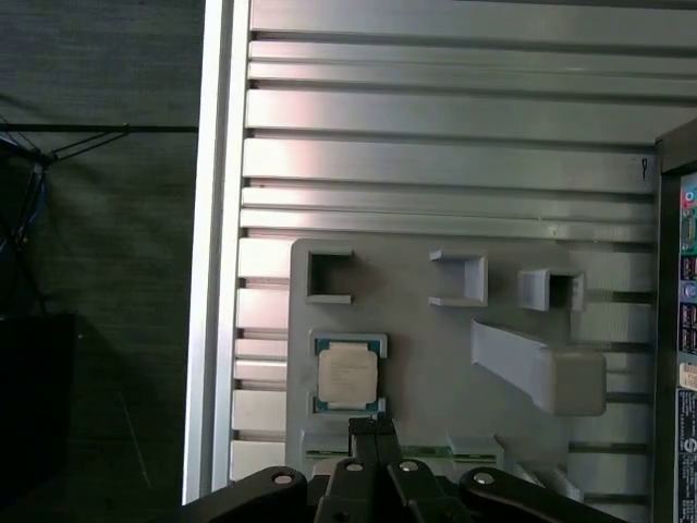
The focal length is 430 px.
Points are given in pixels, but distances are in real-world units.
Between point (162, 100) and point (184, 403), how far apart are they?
853 mm

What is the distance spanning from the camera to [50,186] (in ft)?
3.97

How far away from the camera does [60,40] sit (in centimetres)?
123.9

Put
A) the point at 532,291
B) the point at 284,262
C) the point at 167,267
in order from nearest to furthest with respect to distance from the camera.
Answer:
1. the point at 532,291
2. the point at 284,262
3. the point at 167,267

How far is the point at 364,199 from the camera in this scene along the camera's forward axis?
1.129 feet

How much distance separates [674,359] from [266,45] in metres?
0.40

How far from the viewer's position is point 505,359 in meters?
0.27

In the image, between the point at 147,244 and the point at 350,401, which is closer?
the point at 350,401

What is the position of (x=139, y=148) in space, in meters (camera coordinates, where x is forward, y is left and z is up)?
(1.214, 0.584, 0.332)

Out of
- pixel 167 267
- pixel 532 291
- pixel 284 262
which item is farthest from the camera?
pixel 167 267

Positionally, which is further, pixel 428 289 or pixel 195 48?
pixel 195 48

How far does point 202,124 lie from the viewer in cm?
34.6

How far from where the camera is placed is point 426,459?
31.6cm

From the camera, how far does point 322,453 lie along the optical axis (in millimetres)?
308

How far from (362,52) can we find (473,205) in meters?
0.15

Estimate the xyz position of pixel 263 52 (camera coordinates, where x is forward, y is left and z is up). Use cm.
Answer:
(34.8, 6.8, 17.3)

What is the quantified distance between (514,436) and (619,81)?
0.969 feet

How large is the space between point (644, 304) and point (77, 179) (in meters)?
1.35

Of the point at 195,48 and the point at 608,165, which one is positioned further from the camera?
the point at 195,48

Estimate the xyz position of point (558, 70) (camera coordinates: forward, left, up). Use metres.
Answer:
(0.346, -0.171, 0.158)

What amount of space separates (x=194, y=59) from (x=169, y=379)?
0.91 m

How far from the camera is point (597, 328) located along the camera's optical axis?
0.34 m

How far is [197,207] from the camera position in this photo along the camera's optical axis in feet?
1.13
